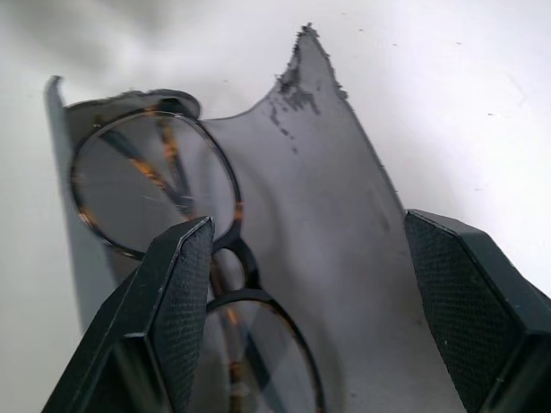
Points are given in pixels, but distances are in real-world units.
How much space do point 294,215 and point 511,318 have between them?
0.10 m

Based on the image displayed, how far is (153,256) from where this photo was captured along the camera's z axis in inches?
2.82

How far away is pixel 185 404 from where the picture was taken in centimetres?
7.3

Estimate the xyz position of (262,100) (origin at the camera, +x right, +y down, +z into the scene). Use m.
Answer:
(-0.006, -0.052, 0.174)

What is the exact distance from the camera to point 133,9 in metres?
0.19

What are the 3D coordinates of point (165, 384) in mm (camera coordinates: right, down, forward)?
(-20, 32, 63)

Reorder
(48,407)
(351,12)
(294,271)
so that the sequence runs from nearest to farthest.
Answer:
1. (48,407)
2. (294,271)
3. (351,12)

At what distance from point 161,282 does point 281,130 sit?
0.372 feet

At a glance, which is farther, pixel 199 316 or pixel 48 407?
pixel 199 316

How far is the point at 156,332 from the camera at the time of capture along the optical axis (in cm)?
6.0

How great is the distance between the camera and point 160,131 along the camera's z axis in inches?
5.86

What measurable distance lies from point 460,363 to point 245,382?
75mm

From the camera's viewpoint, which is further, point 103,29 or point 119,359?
point 103,29

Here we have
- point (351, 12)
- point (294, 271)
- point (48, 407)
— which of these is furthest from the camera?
point (351, 12)

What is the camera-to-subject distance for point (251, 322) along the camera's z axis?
5.09 inches

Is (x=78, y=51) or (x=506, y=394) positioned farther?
(x=78, y=51)

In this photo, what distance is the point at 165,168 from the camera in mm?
143

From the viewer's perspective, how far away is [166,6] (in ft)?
0.64

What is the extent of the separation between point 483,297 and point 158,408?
0.06 m

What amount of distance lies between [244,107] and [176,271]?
4.63 inches

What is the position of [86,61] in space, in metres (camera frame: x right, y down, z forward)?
(-0.090, -0.069, 0.165)

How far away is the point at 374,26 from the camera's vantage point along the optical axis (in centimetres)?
22.5

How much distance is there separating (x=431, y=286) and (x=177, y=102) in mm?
130
